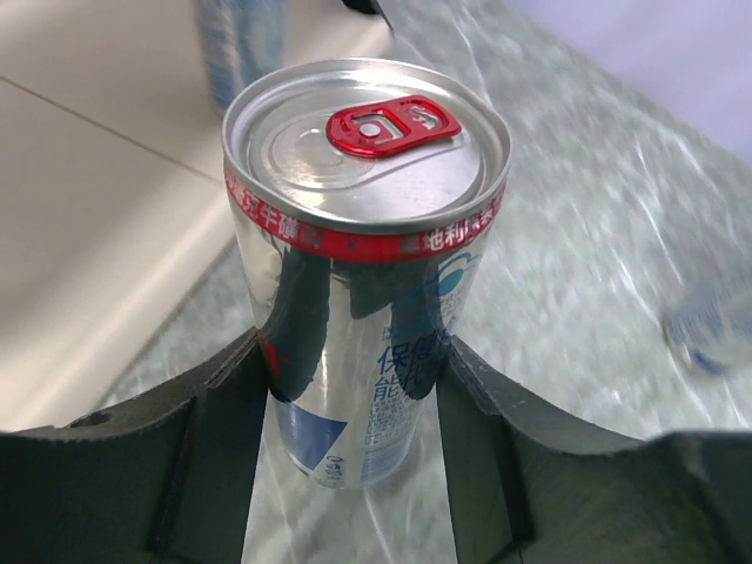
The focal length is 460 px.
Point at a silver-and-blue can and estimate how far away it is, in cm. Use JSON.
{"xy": [241, 32], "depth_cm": 25.9}
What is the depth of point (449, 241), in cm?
7.5
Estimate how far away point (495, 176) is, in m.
0.079
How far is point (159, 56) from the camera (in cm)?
33.4
